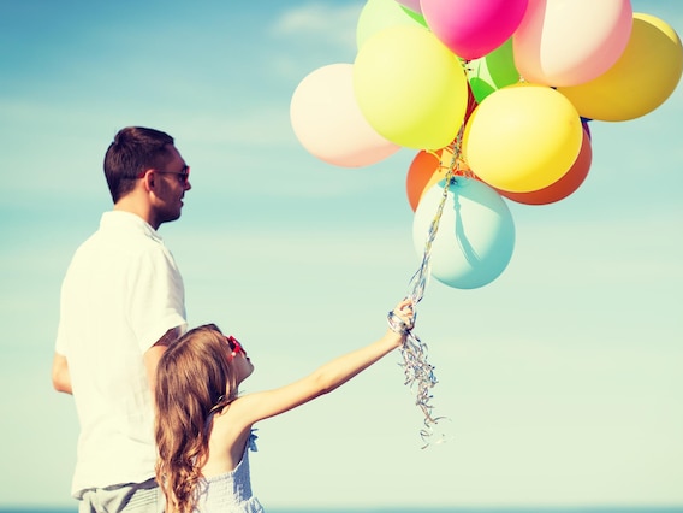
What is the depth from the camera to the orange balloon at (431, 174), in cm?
358.8
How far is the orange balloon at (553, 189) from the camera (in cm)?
350.8
